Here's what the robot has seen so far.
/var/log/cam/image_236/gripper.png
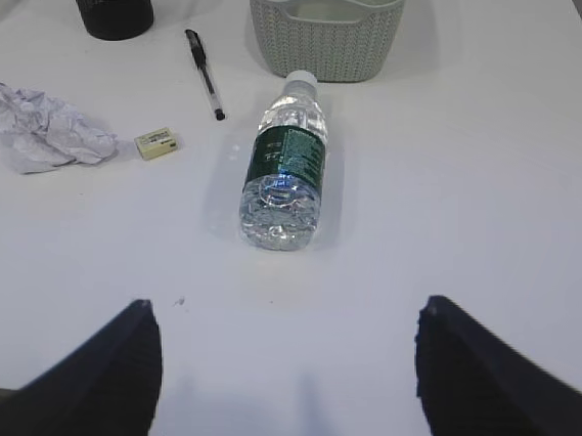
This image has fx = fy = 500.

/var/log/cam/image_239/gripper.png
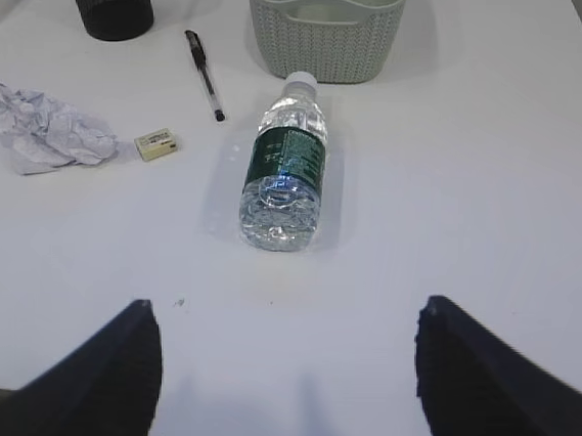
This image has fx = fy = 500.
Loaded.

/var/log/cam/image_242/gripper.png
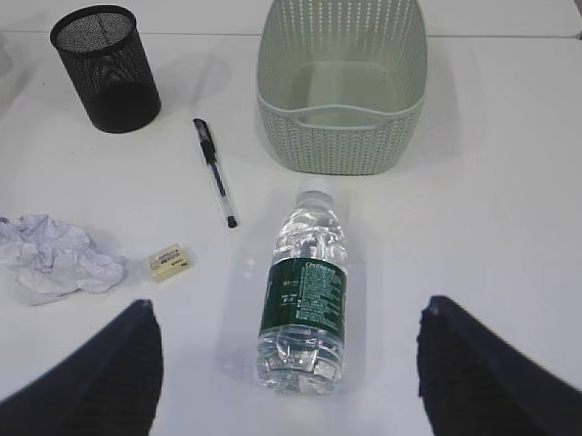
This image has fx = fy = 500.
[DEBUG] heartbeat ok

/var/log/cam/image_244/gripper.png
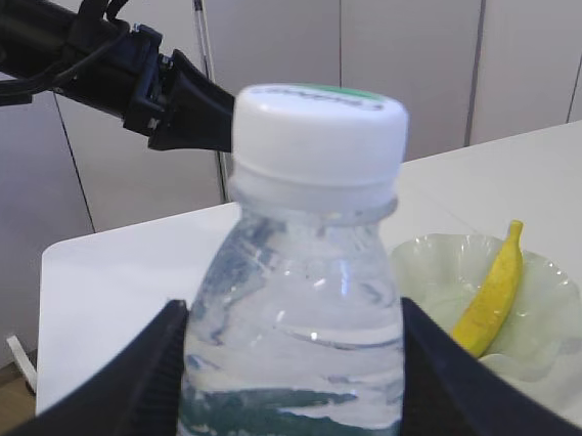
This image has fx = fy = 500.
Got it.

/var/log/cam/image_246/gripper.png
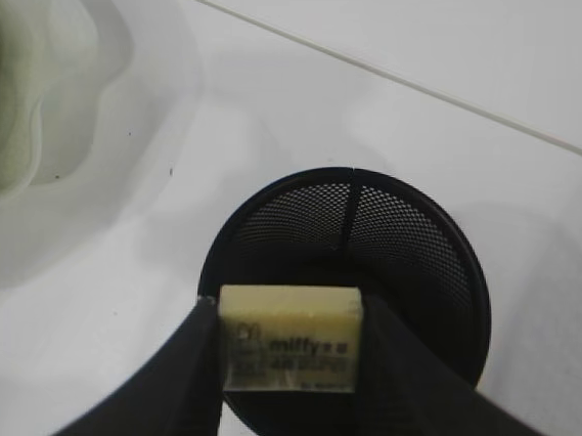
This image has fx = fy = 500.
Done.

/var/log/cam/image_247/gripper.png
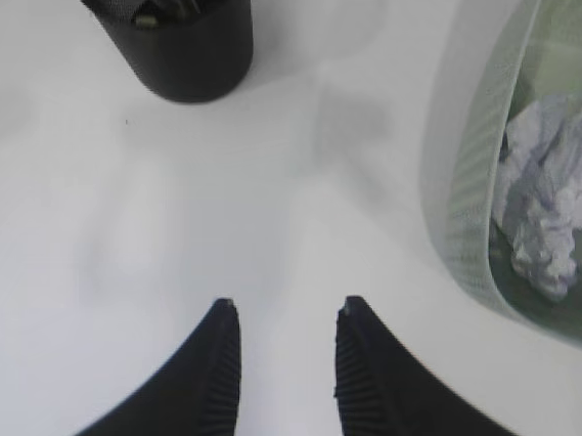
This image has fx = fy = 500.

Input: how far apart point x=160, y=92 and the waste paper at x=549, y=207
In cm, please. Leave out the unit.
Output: 23
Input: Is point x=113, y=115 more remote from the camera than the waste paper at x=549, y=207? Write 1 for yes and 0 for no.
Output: 1
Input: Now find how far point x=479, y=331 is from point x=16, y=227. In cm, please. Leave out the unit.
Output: 29
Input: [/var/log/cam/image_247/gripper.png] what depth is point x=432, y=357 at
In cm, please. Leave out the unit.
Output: 30
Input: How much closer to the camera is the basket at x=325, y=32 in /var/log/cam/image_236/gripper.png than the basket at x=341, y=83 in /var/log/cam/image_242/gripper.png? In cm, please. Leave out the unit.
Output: 12
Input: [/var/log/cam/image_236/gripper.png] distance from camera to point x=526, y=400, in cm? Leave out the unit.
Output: 8
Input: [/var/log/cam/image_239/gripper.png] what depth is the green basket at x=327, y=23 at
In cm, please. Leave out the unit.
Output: 45
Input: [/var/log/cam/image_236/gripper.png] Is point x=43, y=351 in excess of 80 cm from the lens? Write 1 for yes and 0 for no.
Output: 0
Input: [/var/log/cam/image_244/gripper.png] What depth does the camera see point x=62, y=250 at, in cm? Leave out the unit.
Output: 79
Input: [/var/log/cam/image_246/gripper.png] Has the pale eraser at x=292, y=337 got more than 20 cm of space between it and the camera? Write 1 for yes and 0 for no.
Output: 0
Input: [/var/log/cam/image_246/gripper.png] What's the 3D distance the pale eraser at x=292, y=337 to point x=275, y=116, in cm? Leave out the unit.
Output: 20
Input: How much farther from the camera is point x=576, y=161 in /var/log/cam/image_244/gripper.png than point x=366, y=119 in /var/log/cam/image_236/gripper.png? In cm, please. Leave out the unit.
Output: 48
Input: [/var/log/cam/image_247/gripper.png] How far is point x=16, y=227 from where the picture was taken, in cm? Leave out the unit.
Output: 31
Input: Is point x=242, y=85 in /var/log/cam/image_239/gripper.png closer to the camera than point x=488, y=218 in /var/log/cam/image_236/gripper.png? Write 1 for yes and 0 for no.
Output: 0
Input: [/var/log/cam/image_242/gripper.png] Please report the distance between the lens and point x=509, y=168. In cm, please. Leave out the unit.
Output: 49
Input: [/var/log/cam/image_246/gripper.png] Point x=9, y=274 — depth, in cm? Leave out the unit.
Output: 26
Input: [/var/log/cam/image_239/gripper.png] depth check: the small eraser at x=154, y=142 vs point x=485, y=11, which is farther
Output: point x=485, y=11
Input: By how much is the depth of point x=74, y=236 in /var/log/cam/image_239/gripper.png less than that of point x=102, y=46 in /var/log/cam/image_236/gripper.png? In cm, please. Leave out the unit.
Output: 16
